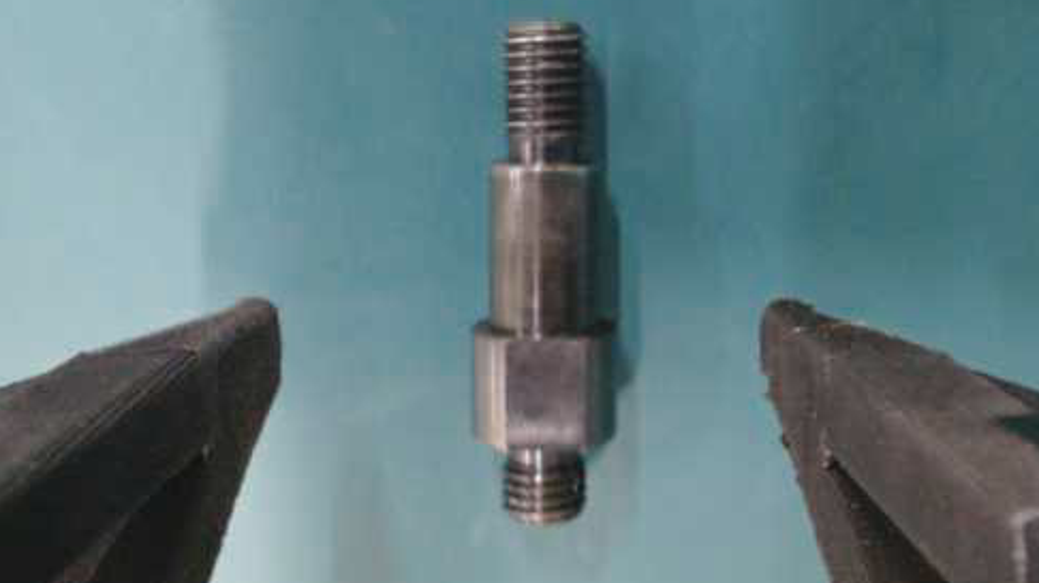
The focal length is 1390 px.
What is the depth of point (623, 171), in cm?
19.1
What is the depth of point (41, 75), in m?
0.19
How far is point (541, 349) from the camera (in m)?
0.18
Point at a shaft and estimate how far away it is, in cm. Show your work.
Position in the image: (546, 268)
Opposite edges: (539, 522), (555, 22)
Size in pixels = sqrt((555 - 539)**2 + (522 - 22)**2) = 500 px
Real size ~ 6.7 cm
Depth = focal length * real size / size in pixels = 1390 * 6.7 / 500 = 18.6 cm
